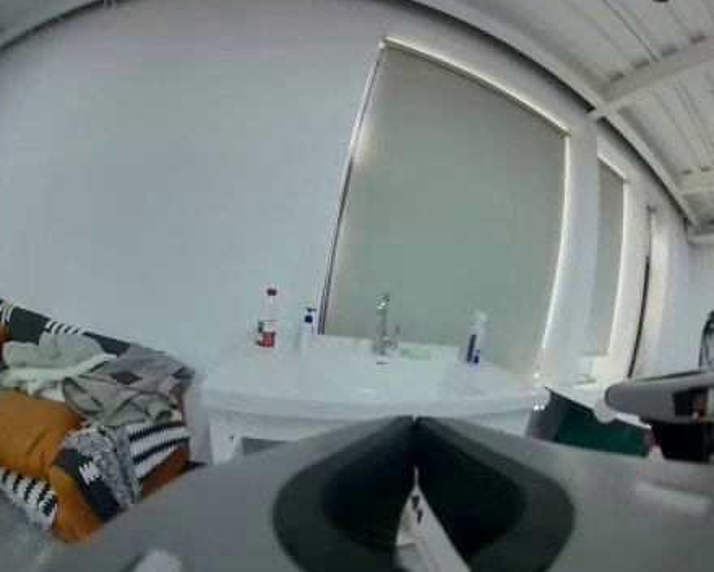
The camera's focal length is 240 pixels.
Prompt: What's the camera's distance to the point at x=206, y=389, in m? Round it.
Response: 0.49 metres

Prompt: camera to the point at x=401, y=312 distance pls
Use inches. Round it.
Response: 49 inches

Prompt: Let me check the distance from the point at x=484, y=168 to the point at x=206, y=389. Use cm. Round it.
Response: 162 centimetres

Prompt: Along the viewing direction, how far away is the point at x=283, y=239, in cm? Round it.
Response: 100 centimetres

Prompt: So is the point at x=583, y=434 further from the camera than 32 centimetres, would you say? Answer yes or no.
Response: Yes

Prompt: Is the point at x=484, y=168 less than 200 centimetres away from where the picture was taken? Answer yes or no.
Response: Yes

